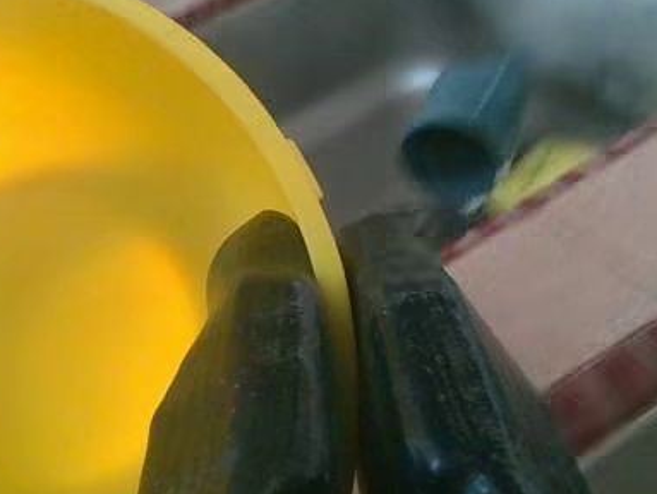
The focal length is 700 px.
From where this photo was taken, how far away is pixel x=464, y=196? Give it in cm. Just the number.
51.2
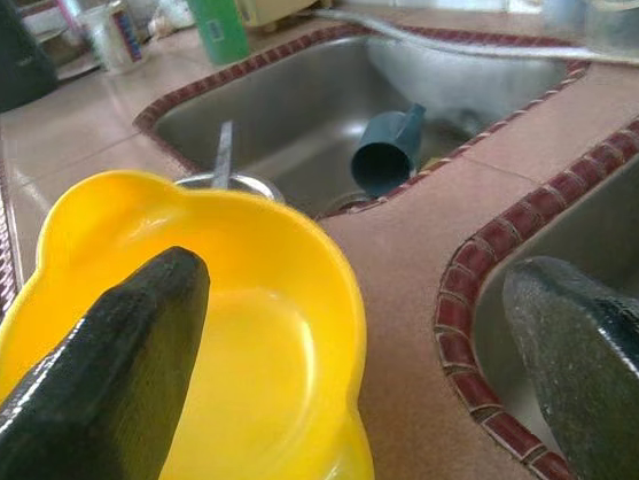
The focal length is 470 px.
From where this photo was taken, how far away is pixel x=412, y=157? Give it in cm. Just the number.
53.5
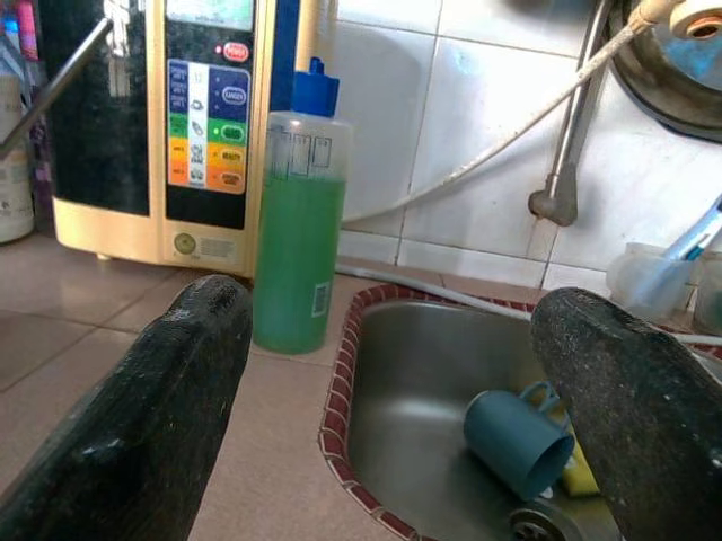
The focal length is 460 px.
From where this photo was taken, how far away is the green liquid bottle at x=296, y=248? Give it in cm. Just the number.
31.4
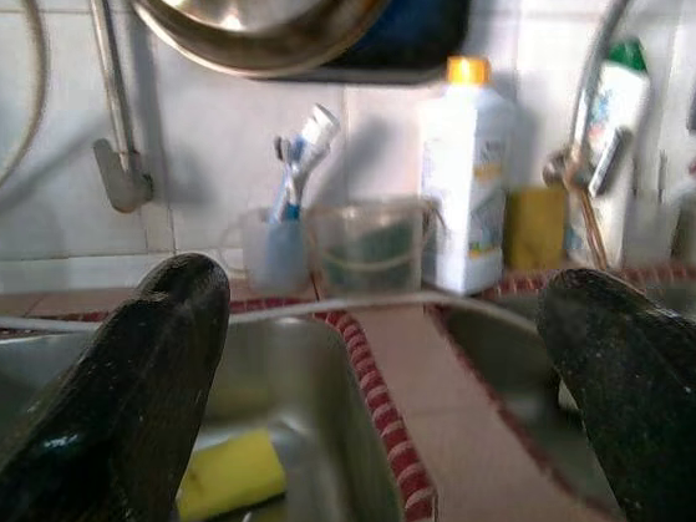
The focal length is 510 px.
From where this photo was taken, how far away is pixel x=445, y=202? Give it in cm. Just the number.
49.1
